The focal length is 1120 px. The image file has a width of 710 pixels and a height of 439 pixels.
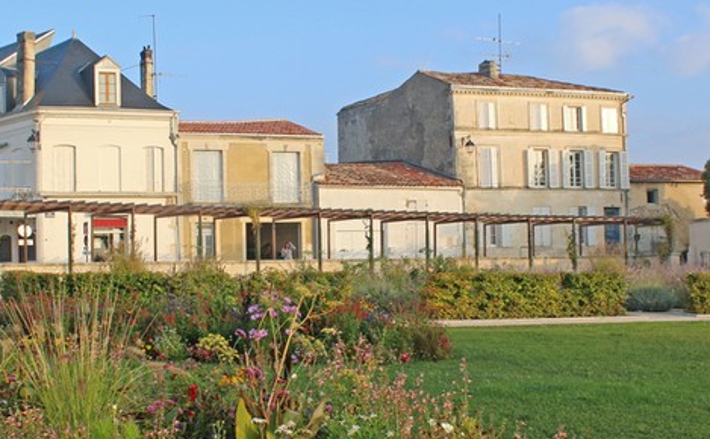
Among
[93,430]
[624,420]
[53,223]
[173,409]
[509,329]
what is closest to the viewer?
[93,430]

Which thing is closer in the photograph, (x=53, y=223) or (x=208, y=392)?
(x=208, y=392)

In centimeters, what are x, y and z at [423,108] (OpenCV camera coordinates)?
(296, -486, 4947)

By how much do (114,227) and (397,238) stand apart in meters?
11.6

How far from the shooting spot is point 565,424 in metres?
7.30

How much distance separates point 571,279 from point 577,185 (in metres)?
31.0

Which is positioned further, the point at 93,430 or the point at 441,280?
the point at 441,280

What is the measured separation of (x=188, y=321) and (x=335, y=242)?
31.4m

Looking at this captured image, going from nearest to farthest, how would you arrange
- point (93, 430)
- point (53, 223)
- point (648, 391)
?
1. point (93, 430)
2. point (648, 391)
3. point (53, 223)

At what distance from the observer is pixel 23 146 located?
131 feet

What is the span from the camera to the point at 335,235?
43773 millimetres

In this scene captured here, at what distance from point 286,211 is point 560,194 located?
20.6 metres

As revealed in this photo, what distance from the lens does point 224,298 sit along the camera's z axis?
1268 centimetres

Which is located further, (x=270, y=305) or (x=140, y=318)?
(x=140, y=318)

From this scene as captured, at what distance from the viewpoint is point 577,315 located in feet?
64.3

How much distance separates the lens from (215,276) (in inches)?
567

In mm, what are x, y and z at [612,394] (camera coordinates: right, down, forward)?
(1991, 1358, 8818)

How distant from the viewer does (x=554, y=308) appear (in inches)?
762

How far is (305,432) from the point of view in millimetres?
4373

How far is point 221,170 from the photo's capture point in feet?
142

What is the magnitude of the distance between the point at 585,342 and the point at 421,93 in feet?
120

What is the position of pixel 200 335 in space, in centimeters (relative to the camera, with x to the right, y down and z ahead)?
(-166, 125, 1200)

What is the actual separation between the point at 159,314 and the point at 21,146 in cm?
2945
